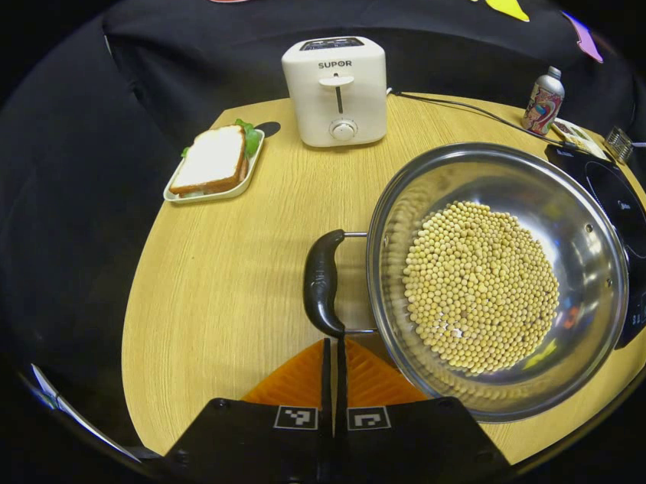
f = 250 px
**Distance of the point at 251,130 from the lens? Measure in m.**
about 0.319 m

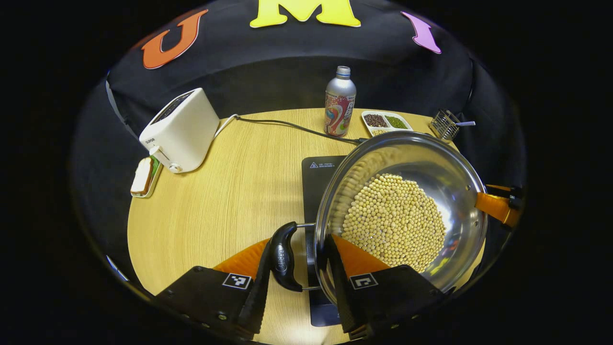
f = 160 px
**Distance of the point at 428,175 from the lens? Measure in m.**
about 0.180 m

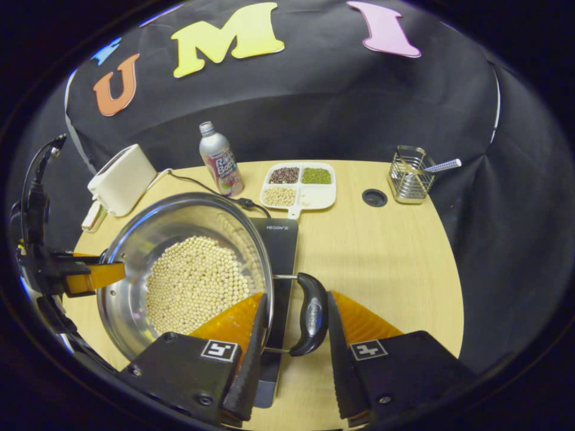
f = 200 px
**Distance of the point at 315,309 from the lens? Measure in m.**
about 0.120 m

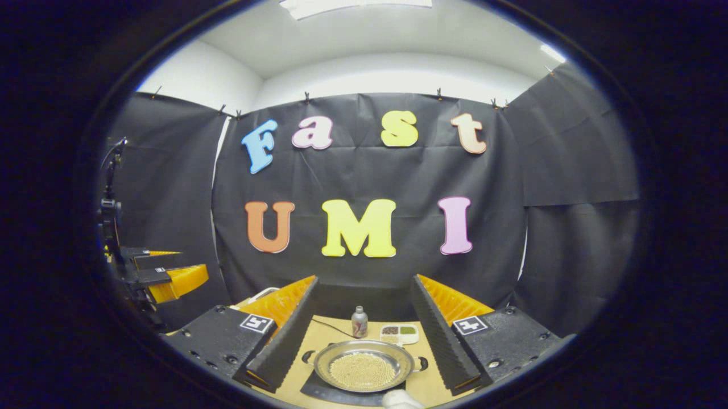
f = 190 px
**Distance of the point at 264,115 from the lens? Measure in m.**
about 1.024 m

